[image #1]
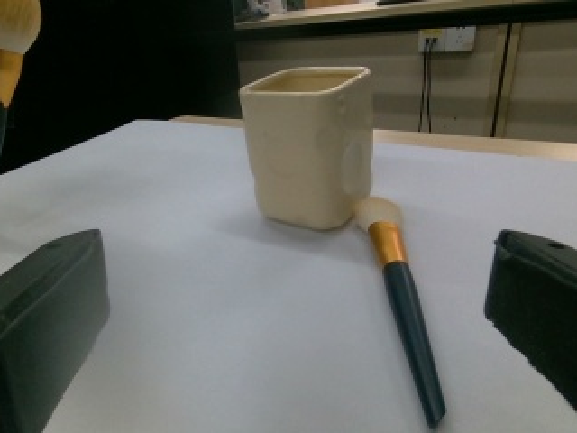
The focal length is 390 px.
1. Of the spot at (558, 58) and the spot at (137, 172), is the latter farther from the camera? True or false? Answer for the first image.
false
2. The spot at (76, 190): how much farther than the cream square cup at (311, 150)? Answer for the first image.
about 0.167 m
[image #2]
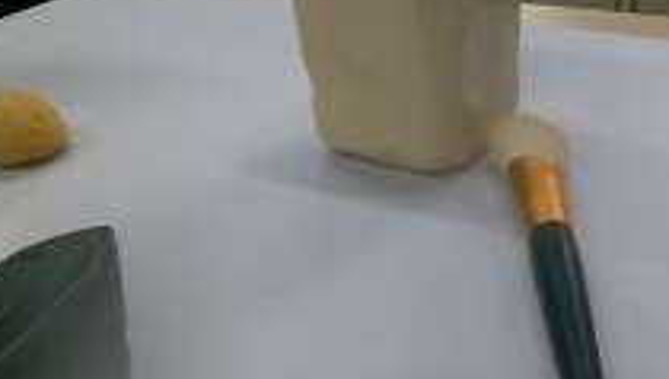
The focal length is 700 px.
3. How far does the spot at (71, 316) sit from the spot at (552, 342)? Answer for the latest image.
about 0.160 m
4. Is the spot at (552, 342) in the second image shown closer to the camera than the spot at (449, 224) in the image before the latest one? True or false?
true
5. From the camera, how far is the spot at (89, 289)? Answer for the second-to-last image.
about 0.078 m
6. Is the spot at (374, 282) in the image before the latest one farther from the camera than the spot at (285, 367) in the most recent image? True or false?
true
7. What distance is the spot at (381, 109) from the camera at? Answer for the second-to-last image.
about 1.565 m
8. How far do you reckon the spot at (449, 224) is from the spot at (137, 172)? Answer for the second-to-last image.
about 0.349 m
